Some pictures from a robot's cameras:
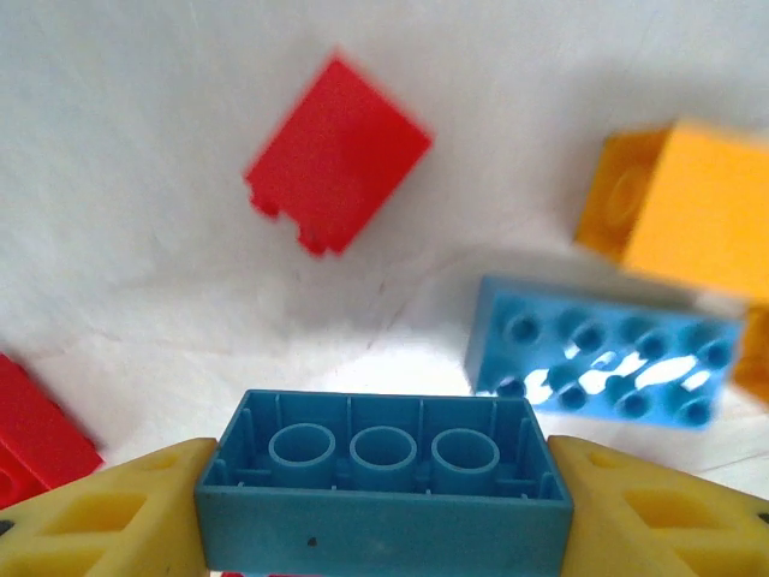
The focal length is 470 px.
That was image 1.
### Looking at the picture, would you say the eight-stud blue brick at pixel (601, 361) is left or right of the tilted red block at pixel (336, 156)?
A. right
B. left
A. right

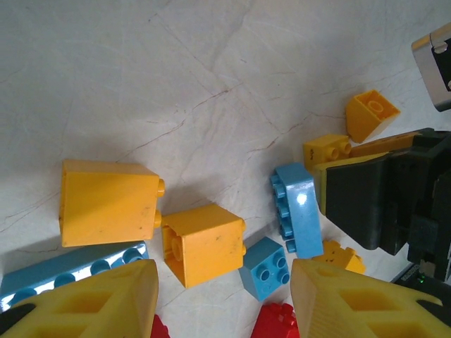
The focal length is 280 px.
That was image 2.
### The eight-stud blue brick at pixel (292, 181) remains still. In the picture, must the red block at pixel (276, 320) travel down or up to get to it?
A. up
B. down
A. up

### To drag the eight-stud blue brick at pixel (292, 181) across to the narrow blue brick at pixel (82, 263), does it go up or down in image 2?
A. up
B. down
B. down

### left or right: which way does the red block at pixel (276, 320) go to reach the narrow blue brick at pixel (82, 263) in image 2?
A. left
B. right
A. left

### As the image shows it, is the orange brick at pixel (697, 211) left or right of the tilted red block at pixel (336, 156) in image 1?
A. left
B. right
B. right

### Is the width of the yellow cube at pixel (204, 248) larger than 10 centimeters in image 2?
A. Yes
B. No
B. No

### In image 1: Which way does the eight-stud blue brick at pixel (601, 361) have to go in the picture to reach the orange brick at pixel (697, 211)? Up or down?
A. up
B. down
A. up

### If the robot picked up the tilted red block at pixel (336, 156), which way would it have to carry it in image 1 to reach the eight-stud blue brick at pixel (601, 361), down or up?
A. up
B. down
B. down

